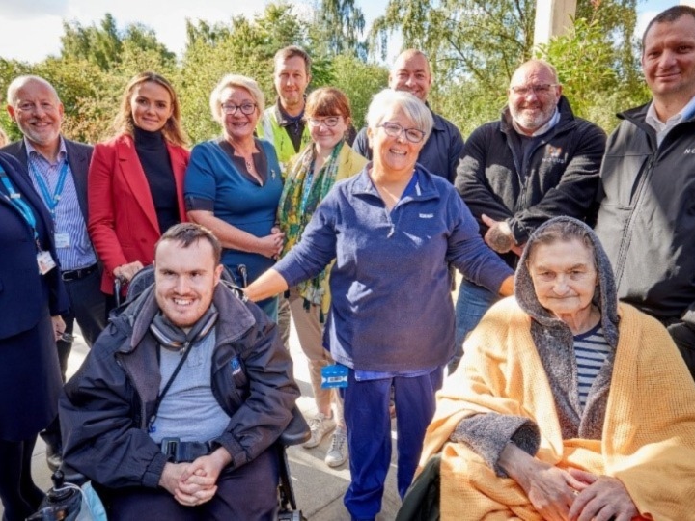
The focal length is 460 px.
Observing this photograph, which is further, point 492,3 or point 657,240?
point 492,3

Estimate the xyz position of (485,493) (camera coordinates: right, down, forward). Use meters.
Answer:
(0.44, 0.75, 1.48)

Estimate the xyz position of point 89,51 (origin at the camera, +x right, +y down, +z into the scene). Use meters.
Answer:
(-19.32, -15.63, 33.70)

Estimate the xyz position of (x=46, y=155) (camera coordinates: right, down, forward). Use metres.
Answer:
(-1.76, -0.61, 2.64)

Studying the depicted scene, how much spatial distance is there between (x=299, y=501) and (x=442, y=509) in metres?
1.21

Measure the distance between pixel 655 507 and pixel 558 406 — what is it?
39cm

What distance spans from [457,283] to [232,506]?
5.09m

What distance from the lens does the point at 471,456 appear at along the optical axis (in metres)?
1.54

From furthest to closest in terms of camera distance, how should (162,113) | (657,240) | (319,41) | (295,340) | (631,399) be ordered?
(319,41), (295,340), (162,113), (657,240), (631,399)

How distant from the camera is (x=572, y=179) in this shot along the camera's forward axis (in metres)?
2.32

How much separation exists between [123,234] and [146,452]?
4.40ft

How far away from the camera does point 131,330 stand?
68.2 inches

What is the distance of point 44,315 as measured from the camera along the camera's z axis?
2.06 meters

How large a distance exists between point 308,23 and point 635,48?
44.6 feet

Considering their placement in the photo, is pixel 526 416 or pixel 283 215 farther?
pixel 283 215

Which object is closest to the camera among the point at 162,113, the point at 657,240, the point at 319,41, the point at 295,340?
the point at 657,240

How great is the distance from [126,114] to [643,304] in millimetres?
2847

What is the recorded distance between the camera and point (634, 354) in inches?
61.7

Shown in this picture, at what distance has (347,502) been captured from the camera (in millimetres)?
2178

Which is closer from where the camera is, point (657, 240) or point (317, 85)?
point (657, 240)

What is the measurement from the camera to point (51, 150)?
2652 millimetres

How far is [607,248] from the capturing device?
2178mm

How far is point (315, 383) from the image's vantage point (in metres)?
3.01
